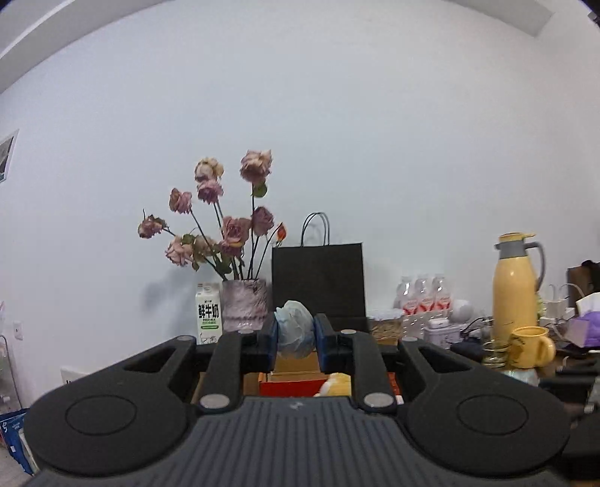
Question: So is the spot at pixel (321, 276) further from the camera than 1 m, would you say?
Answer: No.

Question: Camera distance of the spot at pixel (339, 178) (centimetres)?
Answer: Roughly 88.8 cm.

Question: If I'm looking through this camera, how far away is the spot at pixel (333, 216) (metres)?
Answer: Roughly 0.877 m.

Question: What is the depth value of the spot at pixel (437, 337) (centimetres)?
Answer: Roughly 70.9 cm.

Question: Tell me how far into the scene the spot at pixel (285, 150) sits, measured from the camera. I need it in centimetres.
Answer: Roughly 90.1 cm.

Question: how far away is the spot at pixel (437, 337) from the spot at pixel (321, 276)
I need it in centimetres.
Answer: Roughly 38.5 cm.

